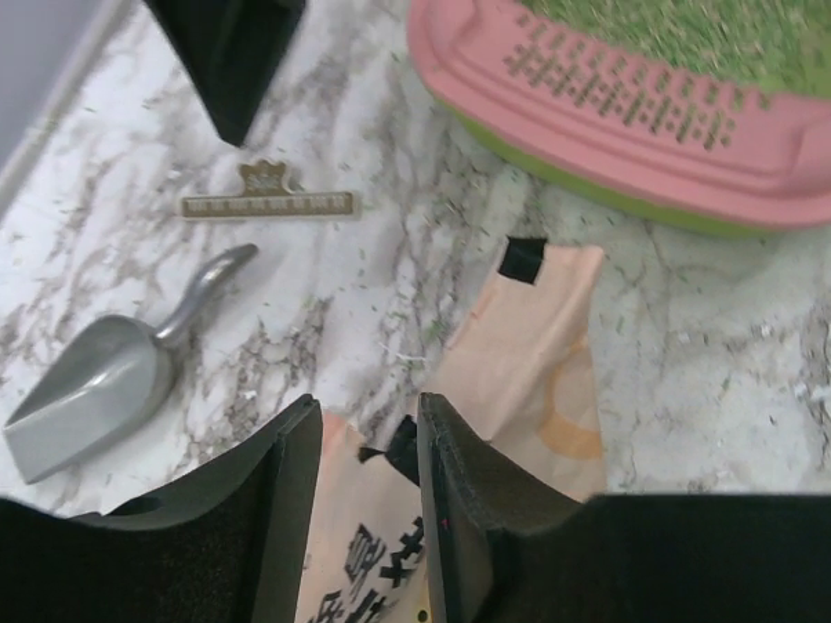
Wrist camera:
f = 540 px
[request] Along the gripper's forward direction, how far do the fingertips have left to the grey metal scoop at pixel (108, 383)?
[A] 4 in
[B] 6 in
[reply] [B] 6 in
[request] Need the left-right offset of the grey metal scoop at pixel (108, 383) wrt the fingertips.
[A] right: 8 in
[B] left: 8 in
[reply] [B] left: 8 in
